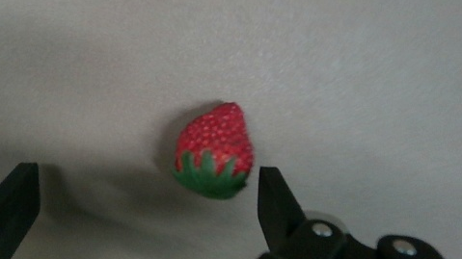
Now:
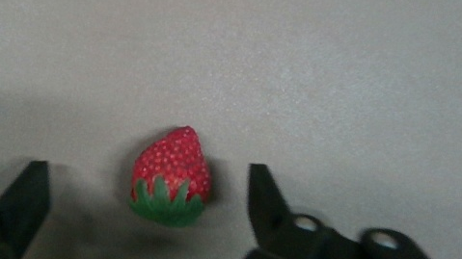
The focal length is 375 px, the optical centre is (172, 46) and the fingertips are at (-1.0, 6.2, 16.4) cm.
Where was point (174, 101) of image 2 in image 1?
[221, 76]
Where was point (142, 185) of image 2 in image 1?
[189, 157]
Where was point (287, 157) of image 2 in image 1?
[324, 145]
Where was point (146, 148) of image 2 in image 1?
[192, 120]
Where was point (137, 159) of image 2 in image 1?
[183, 130]
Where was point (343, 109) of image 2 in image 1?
[388, 105]
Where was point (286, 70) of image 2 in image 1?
[337, 60]
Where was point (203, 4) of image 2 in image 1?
out of view
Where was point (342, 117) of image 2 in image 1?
[385, 114]
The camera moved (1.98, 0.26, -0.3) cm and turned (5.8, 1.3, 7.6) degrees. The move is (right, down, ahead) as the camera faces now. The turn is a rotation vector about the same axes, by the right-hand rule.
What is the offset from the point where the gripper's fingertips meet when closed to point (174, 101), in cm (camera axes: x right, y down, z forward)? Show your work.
Match in image 1: (221, 76)
Lens distortion: small
Without the rotation = (221, 76) rotated by (-5.8, -1.3, -7.6) degrees = (219, 108)
Parallax in x = 219 - 174 = 45 px
Pixels from centre = 219 - 172 = 47 px
Depth = (focal length * move right - pixels from centre * move ahead) / parallax = (375 * 1.98 - 47 * (-0.3)) / 45 = (742.5 - (-14.1)) / 45 = 756.6 / 45 = 16.8 cm
Right of the camera = (x - centre x) * depth / focal length = (174 - 172) * 16.8 / 375 = 0.1 cm
Down from the camera = (y - centre y) * depth / focal length = (101 - 46) * 16.8 / 375 = 2.5 cm
From the fingertips = (right, down, depth) - fingertips = (0.1, 2.5, 16.8) - (-1.0, 6.2, 16.4) = (1.1, -3.7, 0.4) cm
Would the fingertips close on that exact spot? no
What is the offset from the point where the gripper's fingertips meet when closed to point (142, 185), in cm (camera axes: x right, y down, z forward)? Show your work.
Match in image 1: (189, 157)
Lens distortion: small
Without the rotation = (189, 157) rotated by (-5.8, -1.3, -7.6) degrees = (199, 197)
Parallax in x = 199 - 142 = 57 px
Pixels from centre = 199 - 172 = 27 px
Depth = (focal length * move right - pixels from centre * move ahead) / parallax = (375 * 1.98 - 27 * (-0.3)) / 57 = (742.5 - (-8.1)) / 57 = 750.6 / 57 = 13.2 cm
Right of the camera = (x - centre x) * depth / focal length = (142 - 172) * 13.2 / 375 = -1.1 cm
Down from the camera = (y - centre y) * depth / focal length = (185 - 46) * 13.2 / 375 = 4.9 cm
From the fingertips = (right, down, depth) - fingertips = (-1.1, 4.9, 13.2) - (-1.0, 6.2, 16.4) = (-0.1, -1.3, -3.2) cm
Would the fingertips close on that exact spot? maybe
